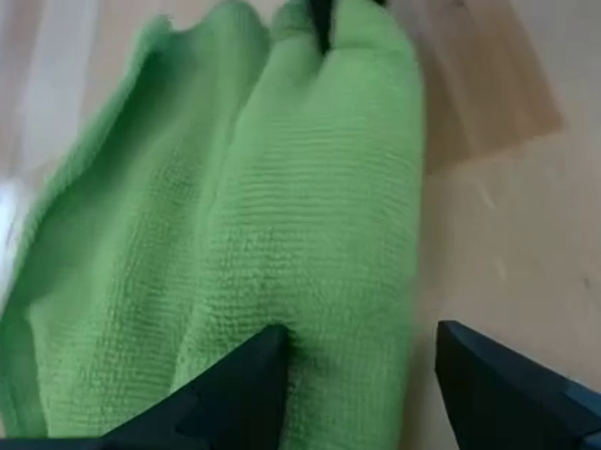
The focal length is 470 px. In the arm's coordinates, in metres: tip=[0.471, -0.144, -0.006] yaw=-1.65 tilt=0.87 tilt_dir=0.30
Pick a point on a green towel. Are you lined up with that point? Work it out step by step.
Green towel: pixel (224, 216)
Where the gripper would land if lowered vertically: (357, 344)
Offset right in the picture ≈ -0.025 m
Offset up in the picture ≈ 0.029 m
Picture right, in the arm's axes = (cos(yaw), sin(yaw)) = (cos(-1.65), sin(-1.65)) = (-0.079, -0.997)
Picture up, in the arm's axes = (-sin(yaw), cos(yaw)) = (0.997, -0.079)
Move = offset right × picture right + offset up × picture up = -0.025 × (-0.079, -0.997) + 0.029 × (0.997, -0.079) = (0.031, 0.023) m
Goal = tip + move = (0.471, -0.144) + (0.031, 0.023) = (0.502, -0.121) m
Length of the move = √(0.031² + 0.023²) = 0.039 m
Lined up (within 0.02 m)? 0.039 ≥ 0.02, so no
